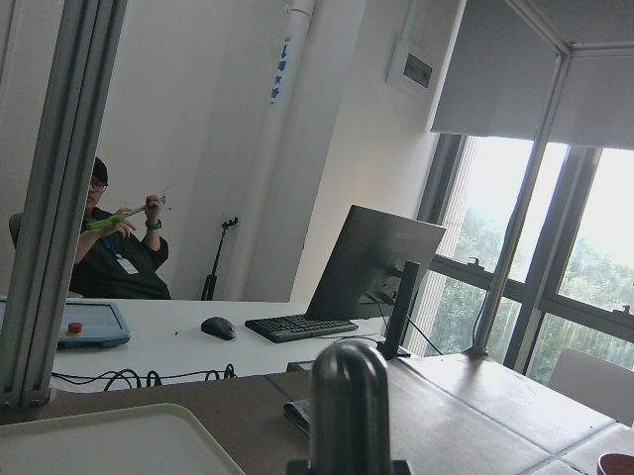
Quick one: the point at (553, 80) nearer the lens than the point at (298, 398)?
nope
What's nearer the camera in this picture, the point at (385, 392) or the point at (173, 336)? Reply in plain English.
I'd say the point at (385, 392).
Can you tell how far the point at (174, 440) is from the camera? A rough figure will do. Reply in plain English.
Approximately 609 mm.
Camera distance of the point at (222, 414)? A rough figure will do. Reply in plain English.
708 mm or so.
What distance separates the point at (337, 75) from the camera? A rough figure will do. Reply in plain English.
Estimated at 2530 mm.
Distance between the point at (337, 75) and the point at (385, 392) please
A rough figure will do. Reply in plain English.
The distance is about 2585 mm.
